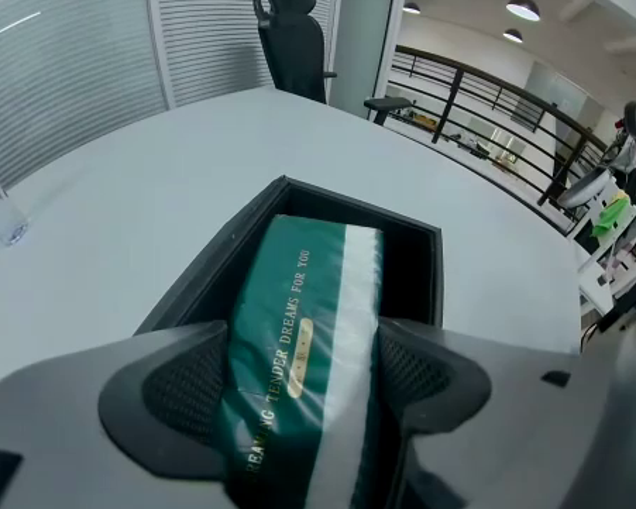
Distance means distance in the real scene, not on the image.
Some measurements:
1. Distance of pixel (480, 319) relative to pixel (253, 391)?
around 24 centimetres
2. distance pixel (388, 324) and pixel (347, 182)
around 26 centimetres
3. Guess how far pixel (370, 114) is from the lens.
around 199 centimetres
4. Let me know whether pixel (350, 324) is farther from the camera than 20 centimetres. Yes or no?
no
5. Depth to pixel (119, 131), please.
around 34 centimetres
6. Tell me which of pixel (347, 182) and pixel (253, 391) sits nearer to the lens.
pixel (253, 391)
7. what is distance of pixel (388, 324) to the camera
around 9 centimetres
